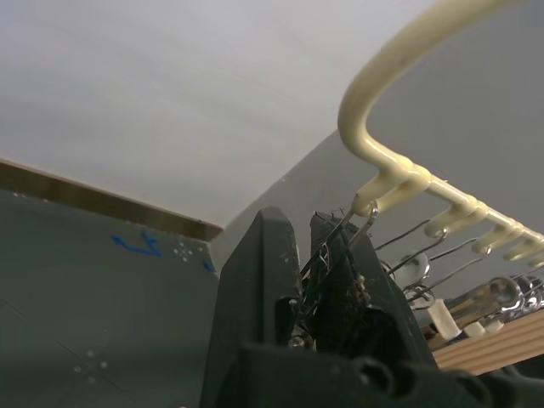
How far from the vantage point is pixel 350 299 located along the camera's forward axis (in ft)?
0.224

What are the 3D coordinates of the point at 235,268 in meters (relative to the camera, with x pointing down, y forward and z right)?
(0.014, 0.077, -0.009)

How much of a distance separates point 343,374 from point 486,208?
0.105 meters

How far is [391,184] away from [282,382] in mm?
55

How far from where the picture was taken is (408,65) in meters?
0.077

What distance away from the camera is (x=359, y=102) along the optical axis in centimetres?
7.9

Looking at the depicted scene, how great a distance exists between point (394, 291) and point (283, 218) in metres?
0.031

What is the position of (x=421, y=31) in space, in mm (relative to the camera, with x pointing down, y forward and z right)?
(-40, 74, 33)

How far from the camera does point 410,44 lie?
2.97 inches

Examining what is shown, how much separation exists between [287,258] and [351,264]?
1.4cm

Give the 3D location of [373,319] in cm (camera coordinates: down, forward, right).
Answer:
(2.2, 6.5, 1.9)

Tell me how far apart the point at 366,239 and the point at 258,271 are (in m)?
0.029

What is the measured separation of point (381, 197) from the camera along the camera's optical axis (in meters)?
0.089

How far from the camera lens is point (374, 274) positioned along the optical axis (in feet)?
0.234

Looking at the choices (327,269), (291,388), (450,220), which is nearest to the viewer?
(291,388)

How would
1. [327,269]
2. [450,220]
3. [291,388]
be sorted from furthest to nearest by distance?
1. [450,220]
2. [327,269]
3. [291,388]

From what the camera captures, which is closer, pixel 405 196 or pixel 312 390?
pixel 312 390

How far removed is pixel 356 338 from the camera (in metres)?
0.067

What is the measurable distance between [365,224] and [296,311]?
3.2 centimetres

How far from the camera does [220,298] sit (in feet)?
0.243

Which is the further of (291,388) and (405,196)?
(405,196)

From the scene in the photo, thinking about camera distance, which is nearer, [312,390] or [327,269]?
[312,390]

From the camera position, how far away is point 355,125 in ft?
0.260
